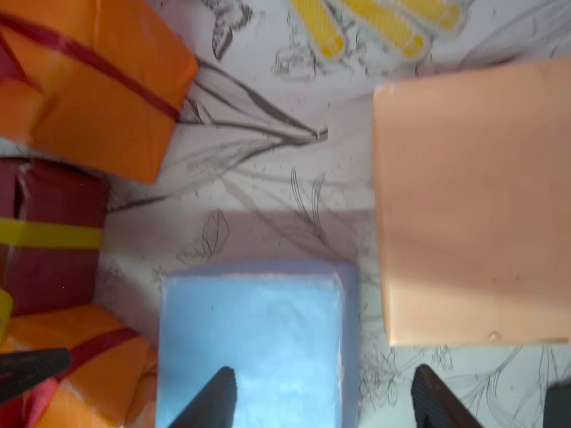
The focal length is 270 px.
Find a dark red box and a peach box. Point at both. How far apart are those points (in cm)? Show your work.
Dark red box: pixel (50, 262), depth ≈ 24.2 cm
Peach box: pixel (488, 205), depth ≈ 16.8 cm
Offset in the image plane ≈ 35.6 cm
Depth offset = 24.2 - 16.8 = 7.4 cm
Total distance = √(offset in the image plane² + depth offset²) = √(35.6² + 7.4²) = 36.4 cm
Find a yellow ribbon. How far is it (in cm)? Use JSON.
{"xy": [34, 235], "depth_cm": 22.9}
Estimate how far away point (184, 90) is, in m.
0.28
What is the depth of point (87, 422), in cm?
19.1
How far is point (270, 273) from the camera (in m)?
0.18
